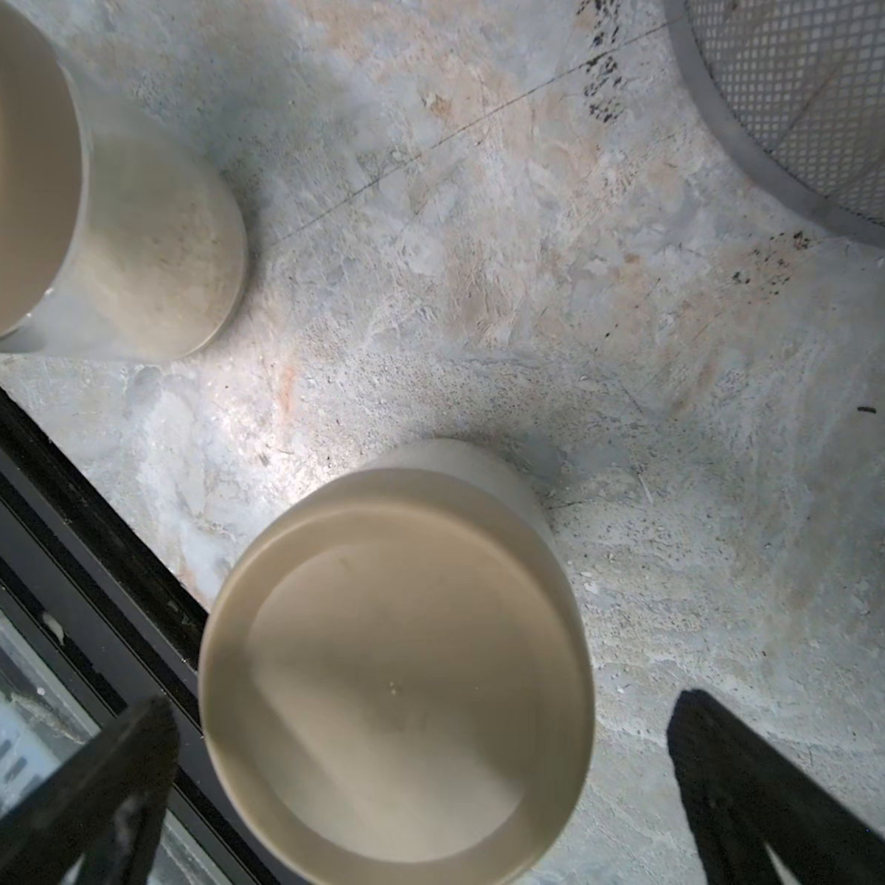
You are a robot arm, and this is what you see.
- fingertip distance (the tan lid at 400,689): 6 mm
